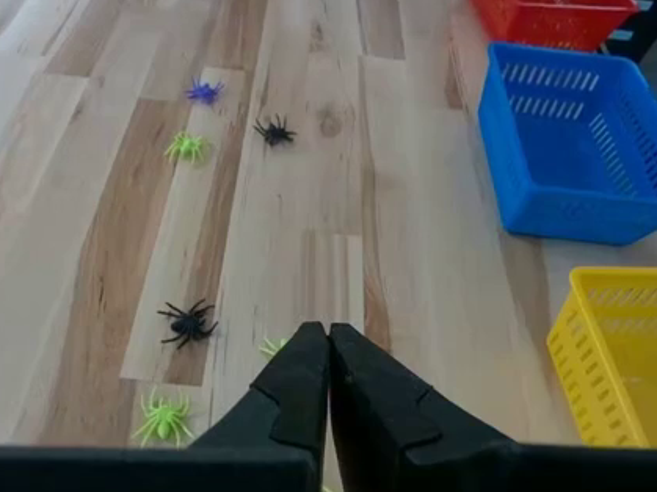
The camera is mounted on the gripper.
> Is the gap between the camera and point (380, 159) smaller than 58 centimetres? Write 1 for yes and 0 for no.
1
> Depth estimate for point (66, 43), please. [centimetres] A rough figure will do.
43 centimetres
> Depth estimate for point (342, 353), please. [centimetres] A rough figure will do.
9 centimetres
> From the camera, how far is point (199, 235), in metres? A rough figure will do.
0.32 metres
